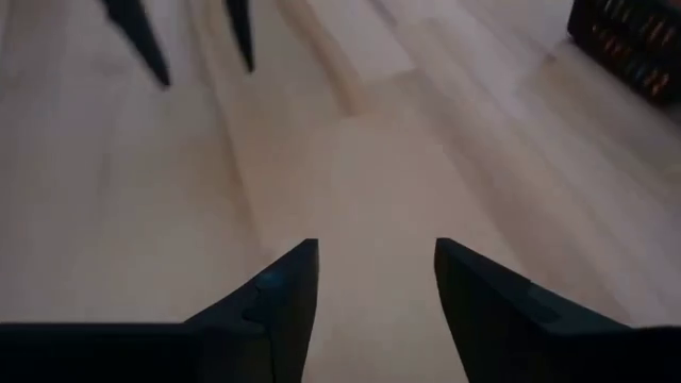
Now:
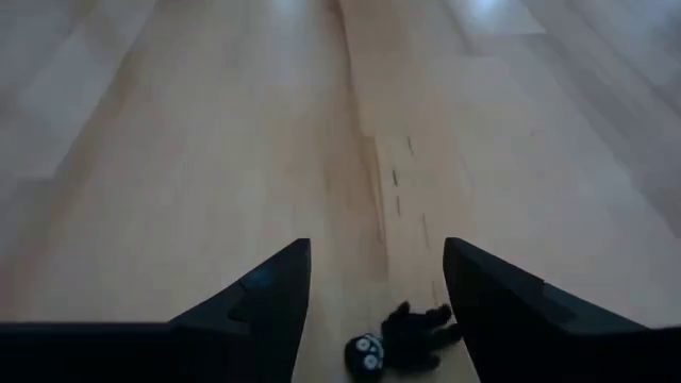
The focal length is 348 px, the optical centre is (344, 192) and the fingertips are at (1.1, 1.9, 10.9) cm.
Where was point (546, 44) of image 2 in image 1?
[417, 83]
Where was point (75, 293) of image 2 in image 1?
out of view
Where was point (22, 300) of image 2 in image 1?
out of view
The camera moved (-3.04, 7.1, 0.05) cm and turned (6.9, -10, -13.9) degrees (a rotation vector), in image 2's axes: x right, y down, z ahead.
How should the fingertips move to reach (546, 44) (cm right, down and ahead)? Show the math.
Match in image 1: (417, 83)
Lens distortion: small
With the camera's turn undone = (417, 83) rotated by (-6.9, 10, 13.9) degrees = (500, 151)
Parallax in y = 151 - 44 = 107 px
Pixels from centre = 151 - 192 = -41 px
Depth = (focal length · move down - pixels from centre · move ahead) / parallax = (348 · 7.1 - (-41) · 0.05) / 107 = (2470.8 - (-2.05)) / 107 = 2472.85 / 107 = 23.1 cm
Right of the camera ≈ 13.6 cm
Down from the camera ≈ -10.0 cm
From the fingertips = (right, down, depth) - fingertips = (13.6, -10.0, 23.1) - (1.1, 1.9, 10.9) = (12.5, -11.9, 12.2) cm
Would the fingertips close on that exact spot? no
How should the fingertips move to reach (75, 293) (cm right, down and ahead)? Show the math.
Match in image 1: out of view, so can't triangulate
Depth ≈ 11.9 cm
Right of the camera ≈ -9.4 cm
Down from the camera ≈ 3.5 cm
From the fingertips = (right, down, depth) - fingertips = (-9.4, 3.5, 11.9) - (1.1, 1.9, 10.9) = (-10.5, 1.6, 1.0) cm
Would the fingertips close on that exact spot? no
